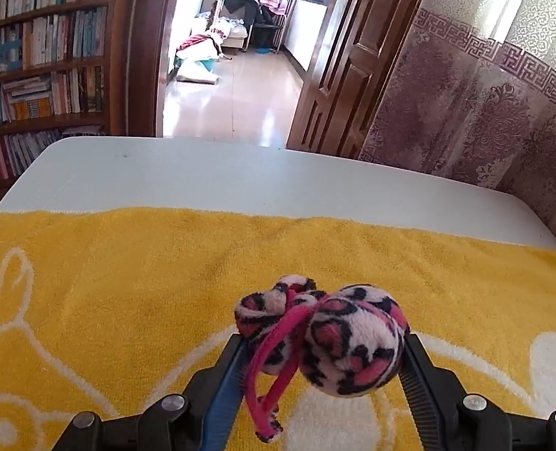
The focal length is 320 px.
1. How long would a straight line from the yellow towel at [111, 287] to the white table at [268, 178] be? Use mm.
198 millimeters
2. How long would a straight line from the surface at [133, 283] to the surface at [396, 16] be? Use mm.
1006 millimeters
3. How long would a straight line from the surface at [382, 136] to the surface at [263, 293] be? Use mm.
735 millimeters
4. How long would a straight line from the surface at [279, 121] to the surface at [485, 360] be? Use mm.
2264 millimeters
5. How much distance separates the camera from the yellow towel at [111, 287]? Use mm.
Estimated at 193 millimeters.
6. Which has the lower depth value, the white table at [268, 178] or the surface at [279, 121]?
The white table at [268, 178] is nearer.
7. The surface at [133, 283]: less than 280 millimeters from camera?
Yes.
